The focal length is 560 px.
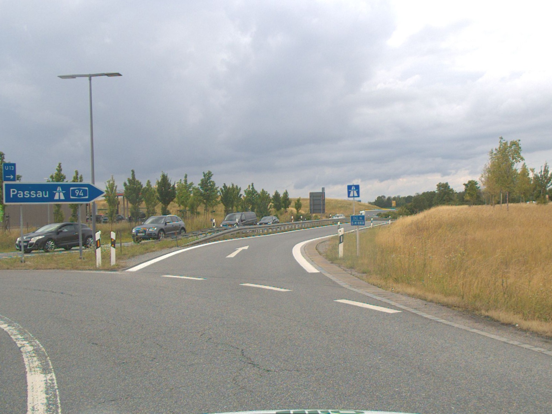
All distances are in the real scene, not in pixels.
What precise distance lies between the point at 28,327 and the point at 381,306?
16.9 ft

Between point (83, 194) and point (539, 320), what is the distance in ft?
58.1

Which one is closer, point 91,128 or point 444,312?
point 444,312

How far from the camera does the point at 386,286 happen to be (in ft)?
36.8

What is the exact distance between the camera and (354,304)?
29.8ft

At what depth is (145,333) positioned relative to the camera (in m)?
7.18

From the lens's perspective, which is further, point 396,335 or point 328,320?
point 328,320

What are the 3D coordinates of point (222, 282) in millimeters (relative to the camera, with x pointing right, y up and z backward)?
(-1183, -1585, -12250)

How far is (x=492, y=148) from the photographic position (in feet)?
166

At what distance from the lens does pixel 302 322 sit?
7574mm

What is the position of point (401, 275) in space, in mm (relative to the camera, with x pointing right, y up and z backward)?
(2787, -1461, -12339)

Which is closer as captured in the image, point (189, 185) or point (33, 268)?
point (33, 268)

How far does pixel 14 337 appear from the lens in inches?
279

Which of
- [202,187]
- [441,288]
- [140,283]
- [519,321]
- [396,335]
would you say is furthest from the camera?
[202,187]

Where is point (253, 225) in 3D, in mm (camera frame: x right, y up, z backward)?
(-1859, -1488, -46430)

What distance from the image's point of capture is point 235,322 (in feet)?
25.5

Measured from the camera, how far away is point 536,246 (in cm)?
1380

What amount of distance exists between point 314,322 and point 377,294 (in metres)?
2.88

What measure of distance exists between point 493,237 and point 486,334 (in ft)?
38.7

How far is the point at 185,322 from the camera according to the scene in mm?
7860

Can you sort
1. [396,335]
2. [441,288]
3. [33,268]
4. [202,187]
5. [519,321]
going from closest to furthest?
1. [396,335]
2. [519,321]
3. [441,288]
4. [33,268]
5. [202,187]

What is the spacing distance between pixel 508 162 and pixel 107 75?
3804 centimetres

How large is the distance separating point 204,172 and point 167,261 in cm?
5865
